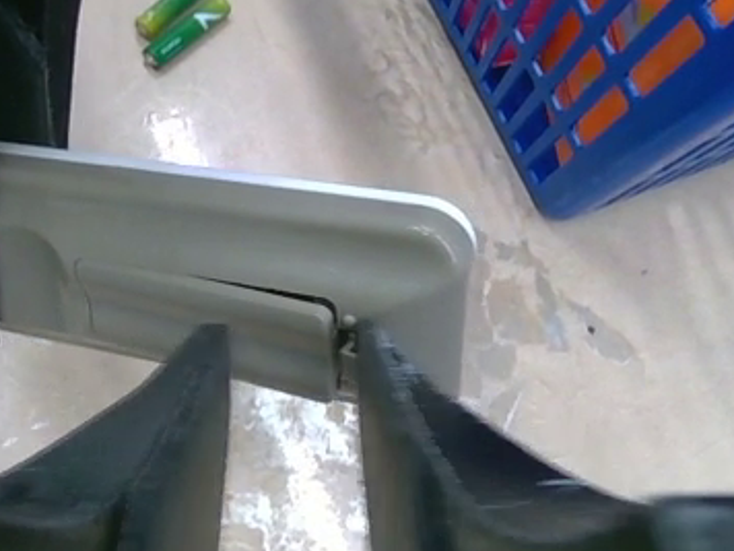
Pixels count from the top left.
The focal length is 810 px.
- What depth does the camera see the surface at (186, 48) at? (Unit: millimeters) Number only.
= 341
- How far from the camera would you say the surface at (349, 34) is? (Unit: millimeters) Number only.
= 360
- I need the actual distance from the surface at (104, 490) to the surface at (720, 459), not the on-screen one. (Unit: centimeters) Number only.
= 31.1
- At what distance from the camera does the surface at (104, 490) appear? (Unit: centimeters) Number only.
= 7.4
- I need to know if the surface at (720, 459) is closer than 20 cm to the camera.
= no
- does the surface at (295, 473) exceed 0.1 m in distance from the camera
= yes
